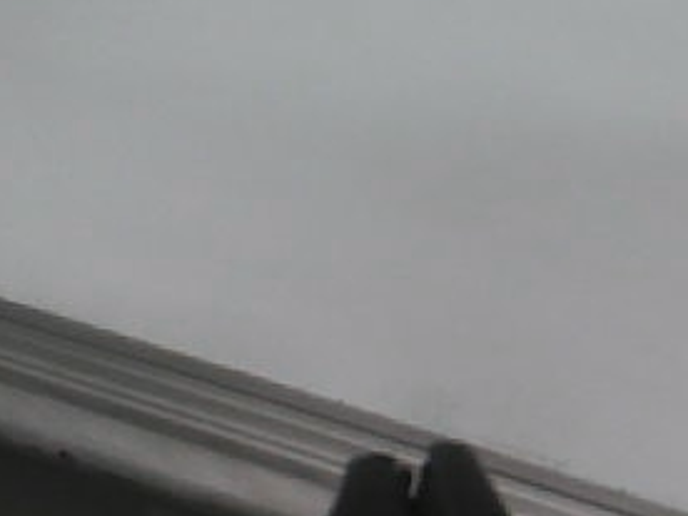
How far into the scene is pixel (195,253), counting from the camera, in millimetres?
186
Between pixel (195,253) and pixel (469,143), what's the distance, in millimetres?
45
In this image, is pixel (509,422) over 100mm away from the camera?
yes
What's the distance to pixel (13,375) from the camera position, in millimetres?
187
